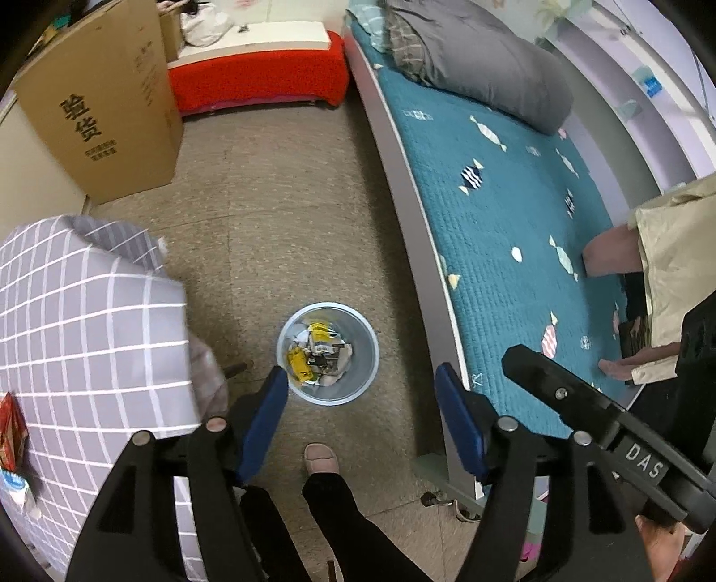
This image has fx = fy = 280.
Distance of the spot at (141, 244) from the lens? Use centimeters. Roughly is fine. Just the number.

35

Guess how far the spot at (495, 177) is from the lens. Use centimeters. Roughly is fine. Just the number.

70

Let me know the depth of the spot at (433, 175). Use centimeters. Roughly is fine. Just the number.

63

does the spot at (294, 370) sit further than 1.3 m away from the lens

No

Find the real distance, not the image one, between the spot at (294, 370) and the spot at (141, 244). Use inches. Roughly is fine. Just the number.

22

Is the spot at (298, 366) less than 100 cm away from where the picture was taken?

Yes

